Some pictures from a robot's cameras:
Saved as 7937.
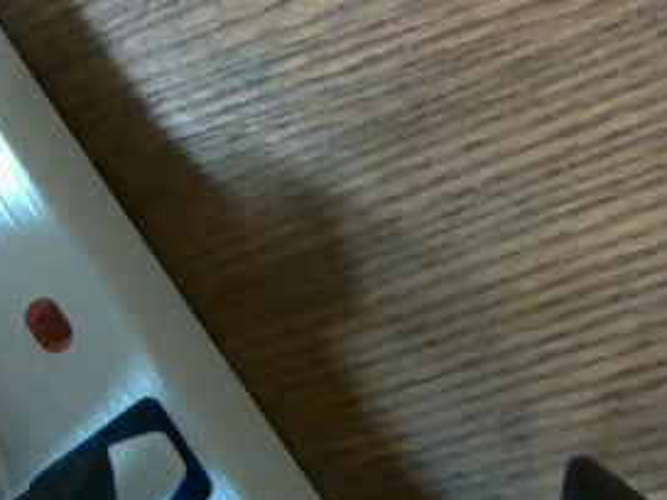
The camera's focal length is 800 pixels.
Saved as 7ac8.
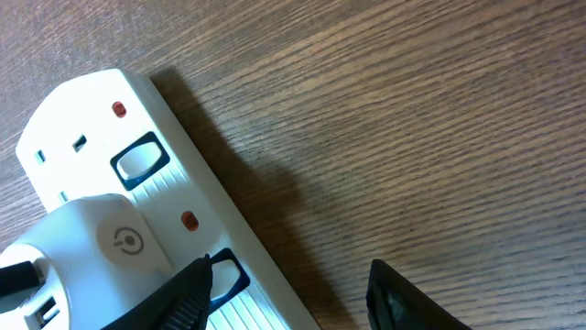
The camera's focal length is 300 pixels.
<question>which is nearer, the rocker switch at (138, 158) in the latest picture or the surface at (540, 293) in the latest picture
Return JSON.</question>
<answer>{"estimate": "surface at (540, 293) in the latest picture"}</answer>
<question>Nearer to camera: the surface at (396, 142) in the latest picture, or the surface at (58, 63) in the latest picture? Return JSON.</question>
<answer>{"estimate": "surface at (396, 142) in the latest picture"}</answer>
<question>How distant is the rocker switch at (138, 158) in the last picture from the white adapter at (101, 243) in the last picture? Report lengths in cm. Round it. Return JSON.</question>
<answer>{"estimate_cm": 4}</answer>
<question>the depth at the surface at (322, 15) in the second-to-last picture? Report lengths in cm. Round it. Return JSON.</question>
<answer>{"estimate_cm": 11}</answer>
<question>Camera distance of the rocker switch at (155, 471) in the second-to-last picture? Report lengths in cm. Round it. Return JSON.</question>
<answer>{"estimate_cm": 11}</answer>
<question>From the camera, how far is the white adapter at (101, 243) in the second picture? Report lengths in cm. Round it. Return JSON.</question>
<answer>{"estimate_cm": 9}</answer>
